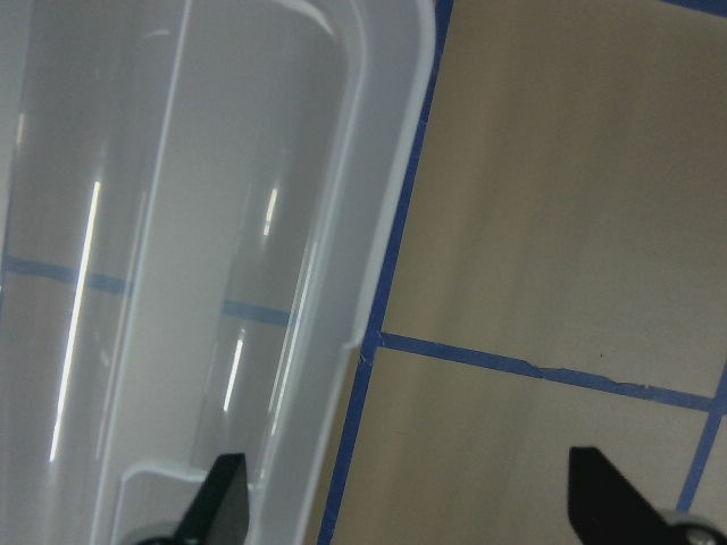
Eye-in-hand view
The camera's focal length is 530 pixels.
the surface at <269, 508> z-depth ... 360 mm.
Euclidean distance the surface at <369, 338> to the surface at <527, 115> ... 169 mm.
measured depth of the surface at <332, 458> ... 355 mm.
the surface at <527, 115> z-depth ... 319 mm.
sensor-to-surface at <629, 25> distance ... 312 mm.
